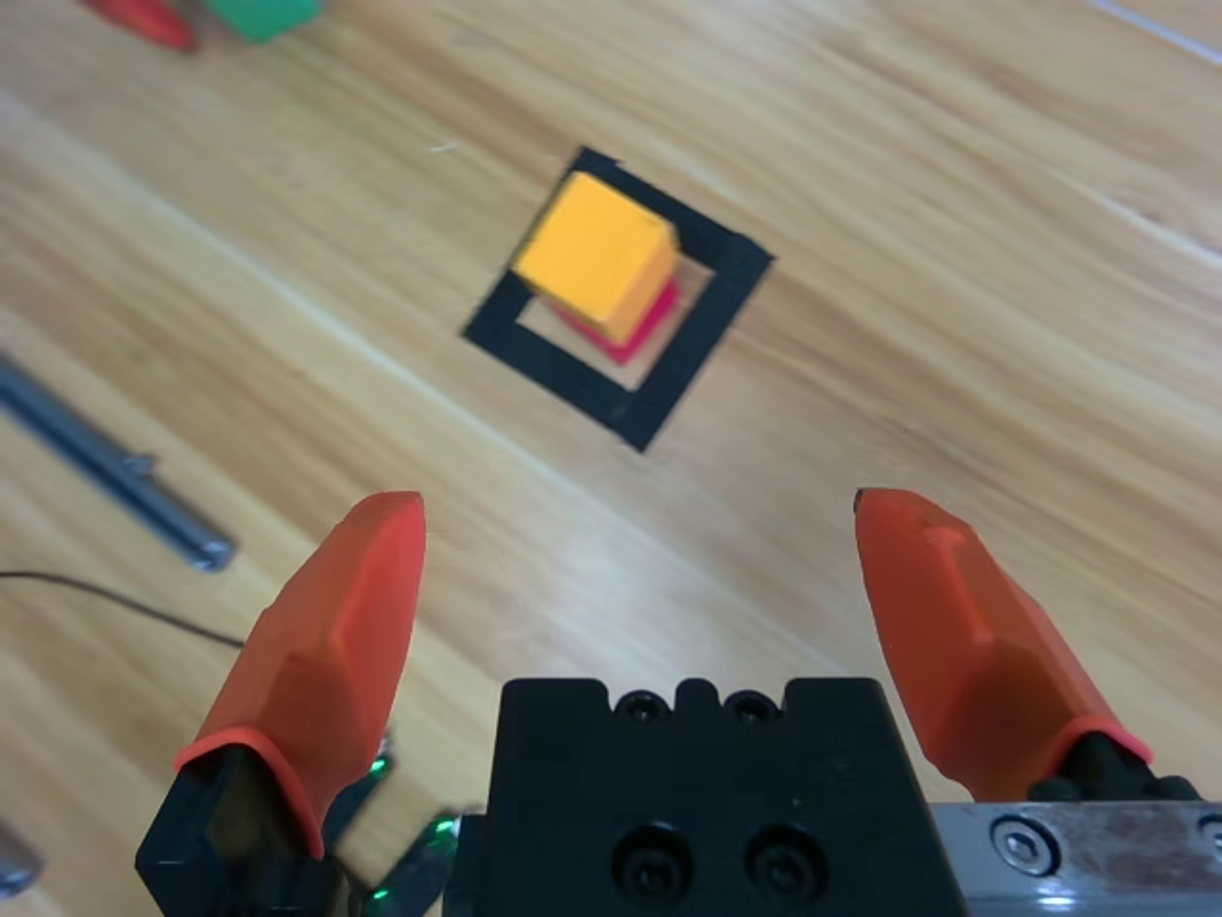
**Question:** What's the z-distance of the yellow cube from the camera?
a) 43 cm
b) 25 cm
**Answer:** b

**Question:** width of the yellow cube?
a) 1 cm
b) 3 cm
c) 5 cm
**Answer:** c

